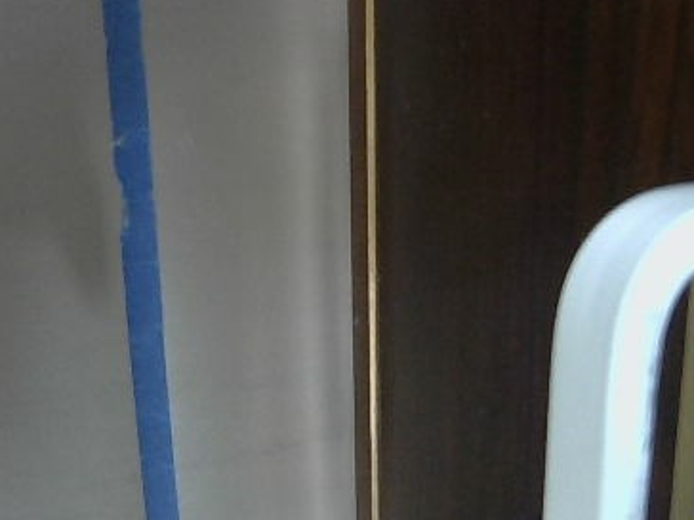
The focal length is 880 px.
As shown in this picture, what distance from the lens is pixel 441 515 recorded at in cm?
23.2

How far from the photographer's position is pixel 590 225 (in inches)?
6.64

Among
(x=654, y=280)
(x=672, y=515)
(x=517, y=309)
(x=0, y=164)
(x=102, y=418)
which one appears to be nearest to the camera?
(x=654, y=280)

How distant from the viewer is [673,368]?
0.470ft

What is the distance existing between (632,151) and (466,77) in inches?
2.20

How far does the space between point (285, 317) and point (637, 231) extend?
15.8 centimetres

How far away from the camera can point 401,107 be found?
232mm

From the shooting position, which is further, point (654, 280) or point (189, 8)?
point (189, 8)

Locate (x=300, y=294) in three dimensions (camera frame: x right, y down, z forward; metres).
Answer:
(-0.014, 0.010, 0.266)

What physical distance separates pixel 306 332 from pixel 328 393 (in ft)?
0.072

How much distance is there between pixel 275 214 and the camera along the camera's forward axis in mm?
259

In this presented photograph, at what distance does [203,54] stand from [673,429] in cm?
15.8

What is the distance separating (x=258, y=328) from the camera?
0.860 feet

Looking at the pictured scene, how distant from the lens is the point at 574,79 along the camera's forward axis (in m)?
0.169

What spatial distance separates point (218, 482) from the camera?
0.265m

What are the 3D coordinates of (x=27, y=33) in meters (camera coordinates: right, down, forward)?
(-0.080, -0.057, 0.223)

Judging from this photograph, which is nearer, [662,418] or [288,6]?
[662,418]

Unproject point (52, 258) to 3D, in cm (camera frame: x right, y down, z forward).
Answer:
(-7.9, -0.1, 23.4)

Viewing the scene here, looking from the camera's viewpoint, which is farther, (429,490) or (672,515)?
(429,490)

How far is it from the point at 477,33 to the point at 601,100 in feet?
0.144

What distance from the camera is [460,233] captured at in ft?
0.690

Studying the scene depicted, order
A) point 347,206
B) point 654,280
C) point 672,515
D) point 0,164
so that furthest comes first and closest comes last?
1. point 347,206
2. point 0,164
3. point 672,515
4. point 654,280

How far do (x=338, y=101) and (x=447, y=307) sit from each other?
0.251 feet
